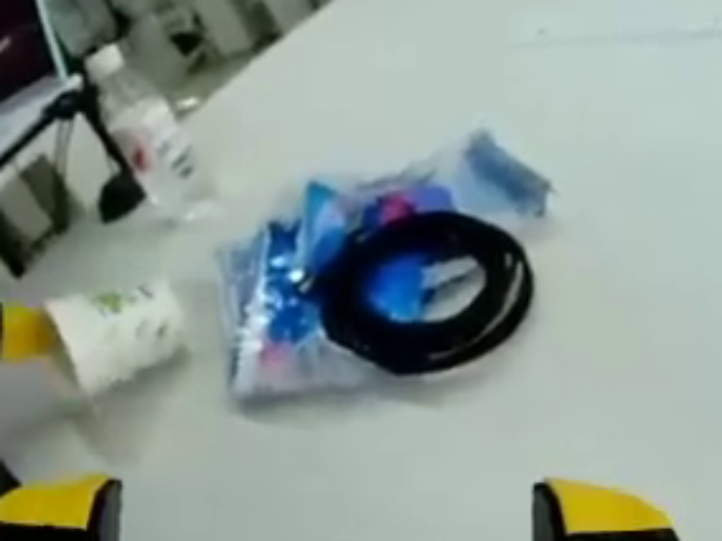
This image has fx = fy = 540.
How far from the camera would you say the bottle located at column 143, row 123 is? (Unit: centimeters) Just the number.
44.4
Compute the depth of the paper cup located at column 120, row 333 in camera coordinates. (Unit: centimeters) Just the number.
30.8
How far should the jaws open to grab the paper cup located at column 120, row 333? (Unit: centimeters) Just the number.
5.2
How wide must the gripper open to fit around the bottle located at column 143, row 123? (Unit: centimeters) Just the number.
5.7
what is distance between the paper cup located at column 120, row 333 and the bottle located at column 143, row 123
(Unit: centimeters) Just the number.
20.9
